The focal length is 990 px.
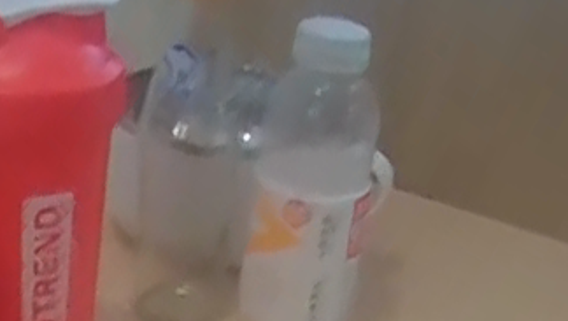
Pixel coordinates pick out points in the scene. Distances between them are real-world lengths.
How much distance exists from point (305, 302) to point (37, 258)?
0.168 metres

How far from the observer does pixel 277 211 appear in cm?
53.0

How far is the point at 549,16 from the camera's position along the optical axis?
1.978ft

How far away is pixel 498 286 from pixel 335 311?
0.252m

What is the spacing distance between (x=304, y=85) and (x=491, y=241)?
279 mm

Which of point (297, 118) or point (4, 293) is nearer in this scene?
point (4, 293)

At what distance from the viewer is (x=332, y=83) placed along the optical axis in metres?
0.509

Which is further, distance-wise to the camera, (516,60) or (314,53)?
(516,60)

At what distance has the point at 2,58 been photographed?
0.413 m

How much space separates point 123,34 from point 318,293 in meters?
0.445

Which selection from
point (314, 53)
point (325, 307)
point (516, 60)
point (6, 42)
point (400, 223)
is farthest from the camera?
point (400, 223)

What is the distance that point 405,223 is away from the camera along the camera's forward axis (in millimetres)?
761

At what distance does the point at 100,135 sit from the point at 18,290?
7.9 cm

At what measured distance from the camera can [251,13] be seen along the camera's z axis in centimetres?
83.6

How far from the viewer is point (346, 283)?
1.793 ft

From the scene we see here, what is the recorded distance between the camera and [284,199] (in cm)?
52.7

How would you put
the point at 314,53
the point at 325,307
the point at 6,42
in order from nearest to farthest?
the point at 6,42 < the point at 314,53 < the point at 325,307

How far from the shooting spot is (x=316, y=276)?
1.775 ft

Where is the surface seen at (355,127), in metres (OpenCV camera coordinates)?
(0.038, -0.018, 0.539)

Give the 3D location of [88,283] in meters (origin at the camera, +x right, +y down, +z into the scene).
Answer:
(-0.094, 0.059, 0.474)

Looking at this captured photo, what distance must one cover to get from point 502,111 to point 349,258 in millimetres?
258

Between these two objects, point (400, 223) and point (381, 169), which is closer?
point (381, 169)

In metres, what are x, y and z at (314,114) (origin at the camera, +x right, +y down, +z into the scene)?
(0.016, -0.024, 0.531)
